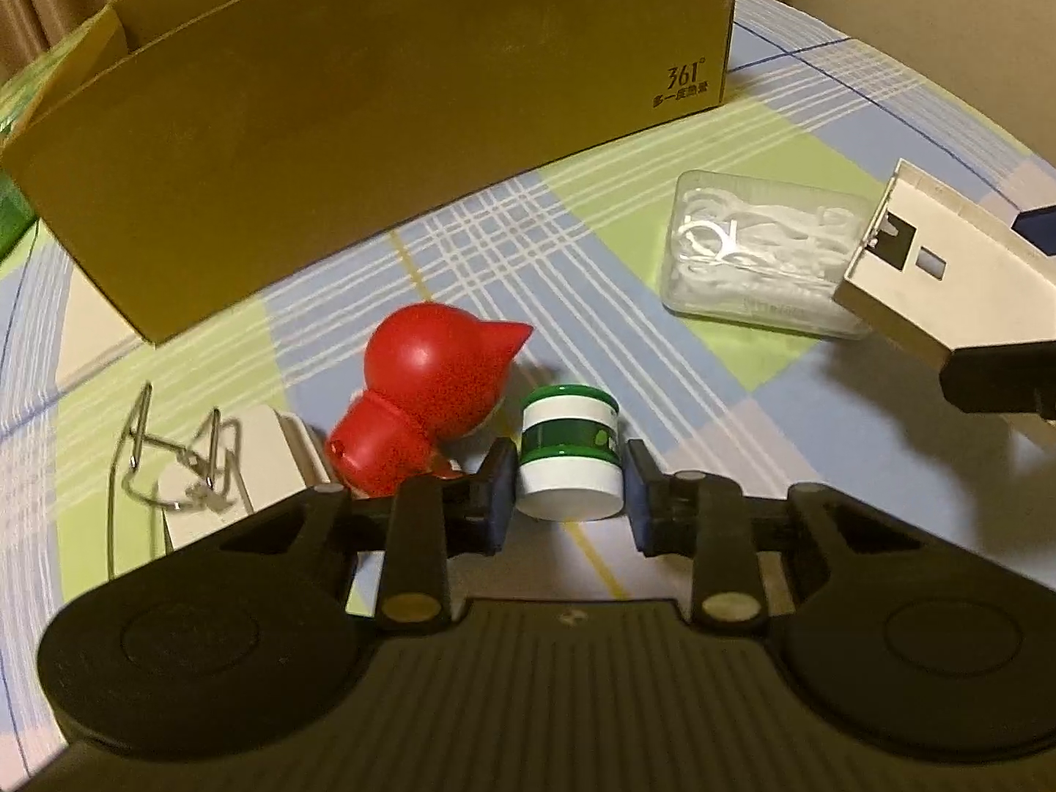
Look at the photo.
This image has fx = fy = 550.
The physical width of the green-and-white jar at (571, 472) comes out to 2.6 cm.
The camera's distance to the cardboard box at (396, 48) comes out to 17.8 cm.
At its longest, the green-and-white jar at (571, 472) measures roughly 3.9 cm.
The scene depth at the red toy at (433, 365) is 15.3 cm.
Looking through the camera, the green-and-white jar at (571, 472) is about 13.5 cm away.
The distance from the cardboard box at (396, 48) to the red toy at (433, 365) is 11.9 cm.
